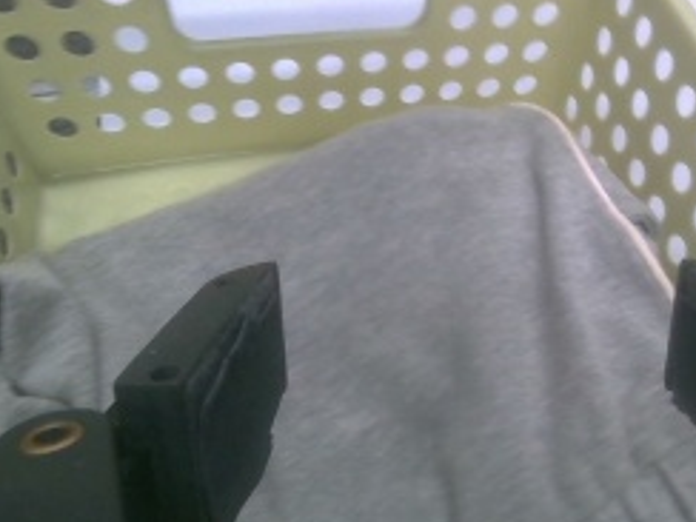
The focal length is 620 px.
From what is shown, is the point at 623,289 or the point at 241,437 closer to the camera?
the point at 241,437

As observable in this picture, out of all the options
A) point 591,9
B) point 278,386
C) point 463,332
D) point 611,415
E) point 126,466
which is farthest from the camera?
point 591,9

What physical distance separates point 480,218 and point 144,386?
5.60 inches

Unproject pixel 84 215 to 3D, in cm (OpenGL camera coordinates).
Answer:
(-8.9, 1.6, -22.3)

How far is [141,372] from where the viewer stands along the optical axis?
7.2 cm

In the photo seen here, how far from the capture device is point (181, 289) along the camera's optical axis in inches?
7.51

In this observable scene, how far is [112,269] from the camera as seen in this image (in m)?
0.192

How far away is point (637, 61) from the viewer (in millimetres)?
183

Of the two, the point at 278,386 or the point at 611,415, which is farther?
the point at 611,415

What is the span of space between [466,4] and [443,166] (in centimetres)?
5.3

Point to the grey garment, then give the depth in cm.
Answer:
[426,252], 19.3 cm

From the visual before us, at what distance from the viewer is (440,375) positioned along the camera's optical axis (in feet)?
0.572

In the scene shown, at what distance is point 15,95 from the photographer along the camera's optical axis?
200 millimetres

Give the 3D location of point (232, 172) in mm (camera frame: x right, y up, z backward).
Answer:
(-41, 32, -233)

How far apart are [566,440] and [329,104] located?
139 mm

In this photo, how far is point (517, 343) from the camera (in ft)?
0.562

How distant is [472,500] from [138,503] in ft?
0.343

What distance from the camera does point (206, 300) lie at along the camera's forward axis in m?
0.090
